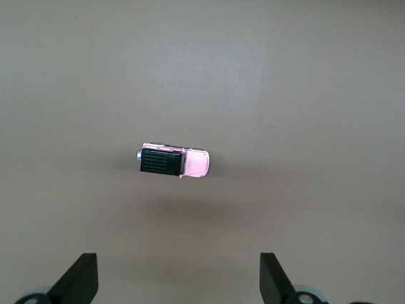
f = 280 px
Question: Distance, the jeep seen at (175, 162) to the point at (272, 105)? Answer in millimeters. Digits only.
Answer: 207

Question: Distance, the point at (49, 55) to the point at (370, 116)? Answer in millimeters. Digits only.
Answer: 606

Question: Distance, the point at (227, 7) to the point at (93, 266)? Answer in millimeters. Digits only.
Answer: 476

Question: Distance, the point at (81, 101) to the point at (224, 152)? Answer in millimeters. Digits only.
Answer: 285

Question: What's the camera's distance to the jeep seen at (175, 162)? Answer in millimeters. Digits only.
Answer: 486

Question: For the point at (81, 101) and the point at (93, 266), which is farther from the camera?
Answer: point at (81, 101)

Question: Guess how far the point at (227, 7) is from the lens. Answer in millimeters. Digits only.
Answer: 487

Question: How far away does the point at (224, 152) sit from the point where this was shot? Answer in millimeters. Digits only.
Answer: 527

